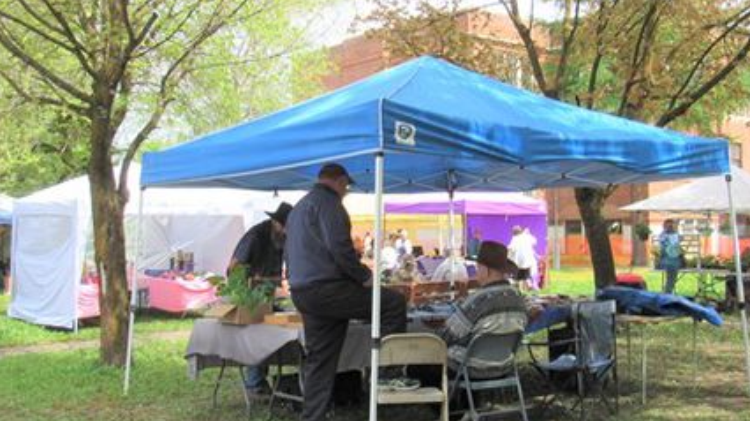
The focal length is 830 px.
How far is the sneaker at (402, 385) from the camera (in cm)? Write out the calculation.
Edge pixels: (377, 384), (421, 383)
Actual size across the line of sight ≈ 29.2 cm
Size in the image = sqrt((421 - 377)^2 + (384 - 383)^2) = 44 px
Depth = focal length * actual size / size in the image = 830 * 29.2 / 44 = 550.8 cm
